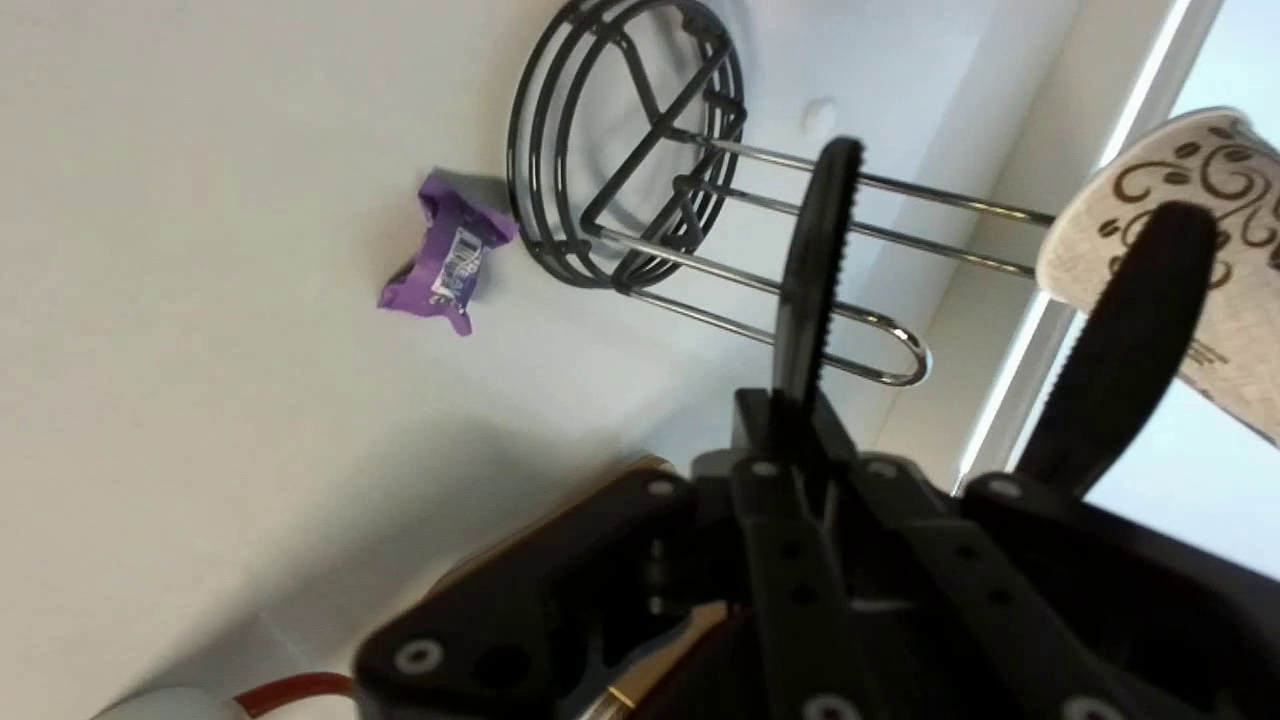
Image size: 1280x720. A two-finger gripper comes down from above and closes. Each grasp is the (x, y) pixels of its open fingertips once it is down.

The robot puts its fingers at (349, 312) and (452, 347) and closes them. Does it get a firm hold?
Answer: No

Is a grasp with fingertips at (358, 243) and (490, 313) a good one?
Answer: Yes

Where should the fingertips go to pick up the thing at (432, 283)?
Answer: [[388, 230], [485, 276]]

